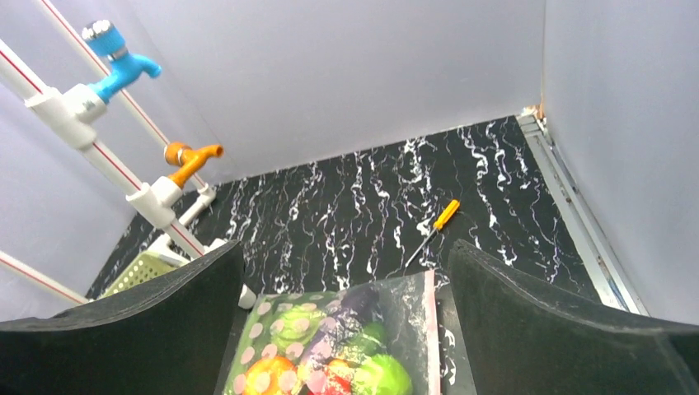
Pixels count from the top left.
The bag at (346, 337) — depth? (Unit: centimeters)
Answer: Roughly 50.0 cm from the viewpoint.
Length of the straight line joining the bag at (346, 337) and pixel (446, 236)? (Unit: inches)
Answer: approx 10.8 in
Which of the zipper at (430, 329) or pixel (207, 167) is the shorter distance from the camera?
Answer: The zipper at (430, 329), I think.
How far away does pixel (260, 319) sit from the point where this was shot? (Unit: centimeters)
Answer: Close to 56.4 cm.
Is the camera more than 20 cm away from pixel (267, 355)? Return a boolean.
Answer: true
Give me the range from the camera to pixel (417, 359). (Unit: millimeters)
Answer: I'd say 530 mm.
